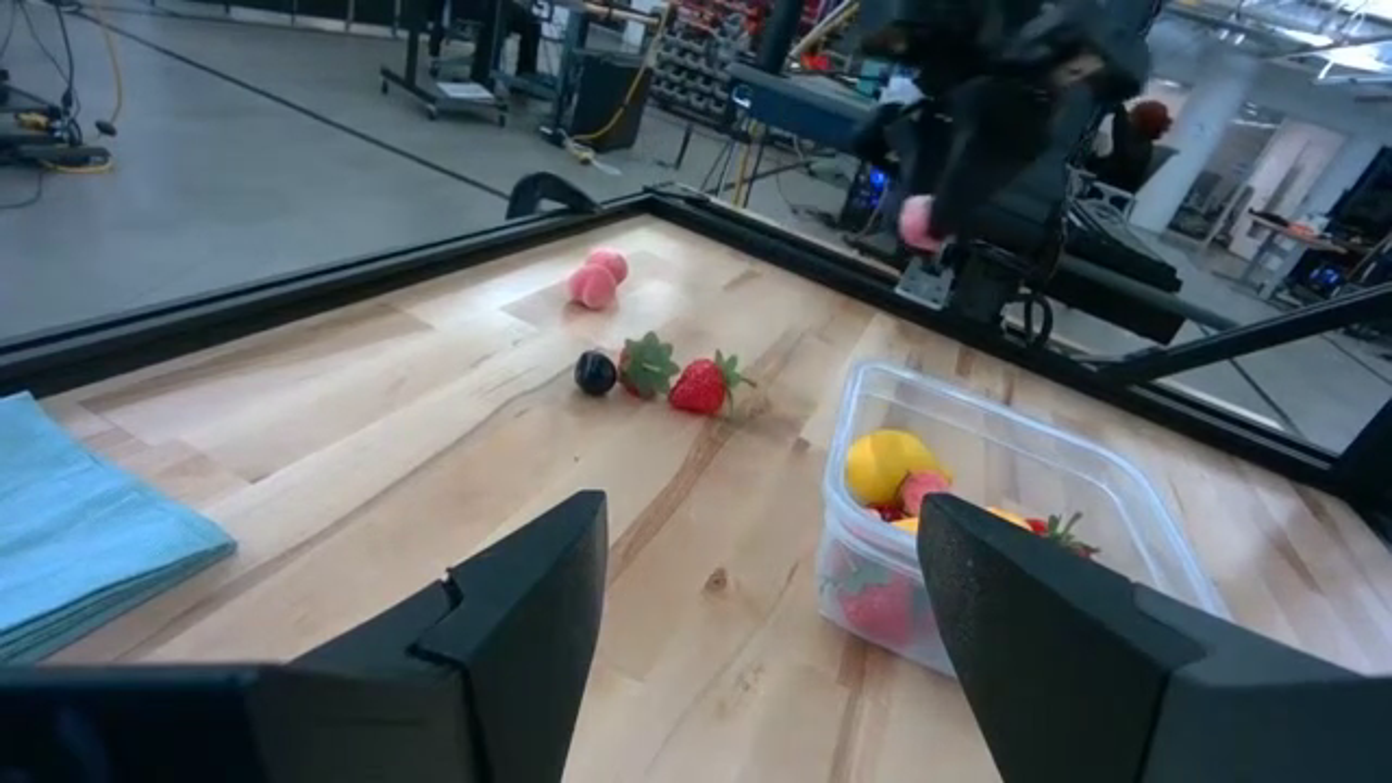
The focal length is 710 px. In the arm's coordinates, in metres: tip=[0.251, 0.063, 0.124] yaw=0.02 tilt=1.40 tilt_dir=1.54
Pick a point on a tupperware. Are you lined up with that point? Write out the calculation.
Tupperware: at (873, 396)
Going straight down, the gripper lands: below the picture
Offset right in the picture: about 0.124 m
Offset up in the picture: about 0.278 m
Picture right, in the arm's axes = (cos(yaw), sin(yaw)) = (cos(0.02), sin(0.02)) = (1.000, 0.020)
Picture up, in the arm's axes = (-sin(yaw), cos(yaw)) = (-0.020, 1.000)
Move = offset right * picture right + offset up * picture up = 0.124 * (1.000, 0.020) + 0.278 * (-0.020, 1.000) = (0.118, 0.280) m
New position = tip + move = (0.251, 0.063) + (0.118, 0.280) = (0.369, 0.343) m
Distance to move = sqrt(0.118^2 + 0.280^2) = 0.304 m
Lined up (within 0.02 m)? 0.304 >= 0.02, so no
